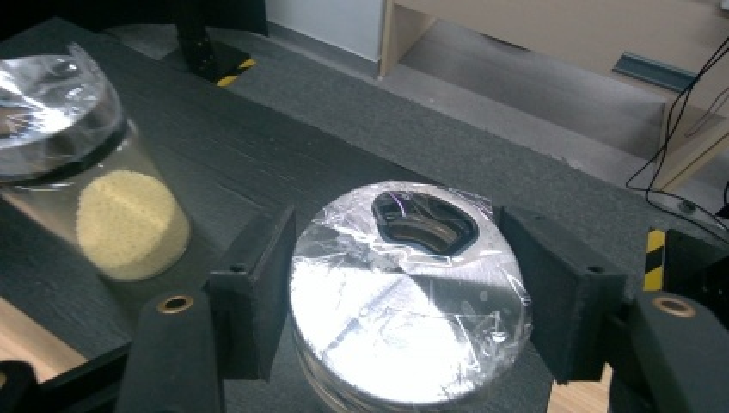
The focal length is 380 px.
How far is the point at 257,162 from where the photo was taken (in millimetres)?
312

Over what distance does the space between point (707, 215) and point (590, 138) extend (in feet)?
1.808

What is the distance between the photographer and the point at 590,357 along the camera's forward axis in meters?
0.074

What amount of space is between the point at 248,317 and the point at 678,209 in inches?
78.78

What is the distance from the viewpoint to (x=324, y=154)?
323 mm

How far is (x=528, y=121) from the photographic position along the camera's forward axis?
5.780 feet

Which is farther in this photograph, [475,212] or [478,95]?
[478,95]

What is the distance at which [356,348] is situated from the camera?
0.238 feet

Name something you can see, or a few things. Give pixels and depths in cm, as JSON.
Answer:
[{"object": "foil-covered lid", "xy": [404, 310], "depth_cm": 7.7}]

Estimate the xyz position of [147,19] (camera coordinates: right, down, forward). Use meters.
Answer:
(-0.855, -0.739, 1.465)

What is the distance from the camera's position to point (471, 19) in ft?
4.630

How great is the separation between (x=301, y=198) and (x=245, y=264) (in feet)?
0.738

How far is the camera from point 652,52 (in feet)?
3.635

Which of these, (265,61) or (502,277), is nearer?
(502,277)

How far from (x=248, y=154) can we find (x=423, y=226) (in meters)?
0.254

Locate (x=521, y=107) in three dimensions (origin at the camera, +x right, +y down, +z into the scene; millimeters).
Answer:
(768, -486, 1818)

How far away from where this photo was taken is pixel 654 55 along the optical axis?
1110mm

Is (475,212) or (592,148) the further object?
(592,148)
